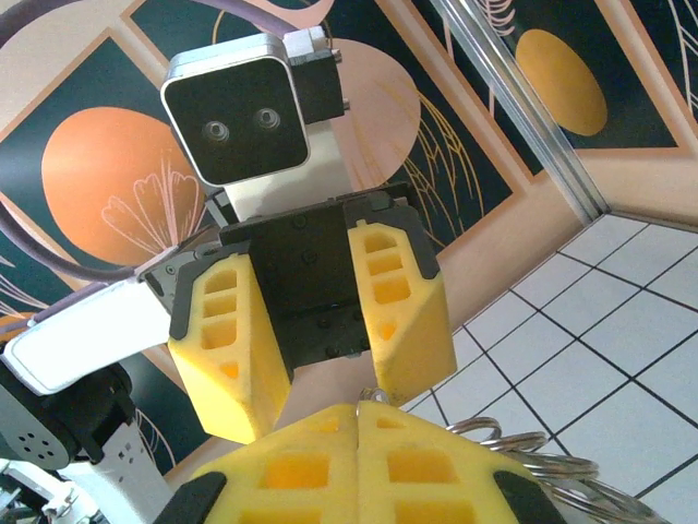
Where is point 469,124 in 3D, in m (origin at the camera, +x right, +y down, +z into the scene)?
(0.204, -0.239, 0.726)

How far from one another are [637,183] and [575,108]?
0.14 meters

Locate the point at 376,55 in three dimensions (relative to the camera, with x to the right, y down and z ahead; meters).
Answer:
(0.045, -0.339, 0.689)

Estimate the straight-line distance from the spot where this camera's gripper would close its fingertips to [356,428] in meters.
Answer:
0.02

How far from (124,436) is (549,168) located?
0.74 metres

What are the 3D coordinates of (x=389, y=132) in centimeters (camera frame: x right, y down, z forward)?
(6.9, -22.4, 72.2)

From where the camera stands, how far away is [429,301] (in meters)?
0.12

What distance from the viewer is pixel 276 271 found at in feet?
0.58

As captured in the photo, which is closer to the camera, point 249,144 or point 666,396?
point 249,144

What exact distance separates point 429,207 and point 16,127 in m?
0.68

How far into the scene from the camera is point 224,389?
0.11 m

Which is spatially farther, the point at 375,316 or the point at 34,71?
the point at 34,71

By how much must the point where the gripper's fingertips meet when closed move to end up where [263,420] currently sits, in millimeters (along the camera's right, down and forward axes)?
(-25, 7, 22)

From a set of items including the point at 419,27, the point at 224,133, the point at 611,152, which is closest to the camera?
the point at 224,133

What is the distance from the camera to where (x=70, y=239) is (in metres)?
0.72

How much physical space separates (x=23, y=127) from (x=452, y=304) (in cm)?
77.5

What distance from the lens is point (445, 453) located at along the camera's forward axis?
69 millimetres

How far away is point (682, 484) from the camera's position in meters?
0.34

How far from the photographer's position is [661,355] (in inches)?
17.37

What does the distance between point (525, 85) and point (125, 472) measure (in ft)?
2.47

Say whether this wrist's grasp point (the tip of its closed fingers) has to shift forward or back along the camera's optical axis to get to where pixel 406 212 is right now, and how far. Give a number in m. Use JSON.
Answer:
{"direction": "forward", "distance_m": 0.062}

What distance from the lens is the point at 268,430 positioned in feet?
0.39

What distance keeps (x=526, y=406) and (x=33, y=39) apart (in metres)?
0.86

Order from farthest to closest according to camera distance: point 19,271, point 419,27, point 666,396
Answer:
point 19,271, point 419,27, point 666,396

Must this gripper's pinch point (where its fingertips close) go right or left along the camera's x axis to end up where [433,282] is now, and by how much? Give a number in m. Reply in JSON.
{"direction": "right", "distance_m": 0.023}

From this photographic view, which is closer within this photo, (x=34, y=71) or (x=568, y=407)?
(x=568, y=407)

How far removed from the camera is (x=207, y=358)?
119 millimetres
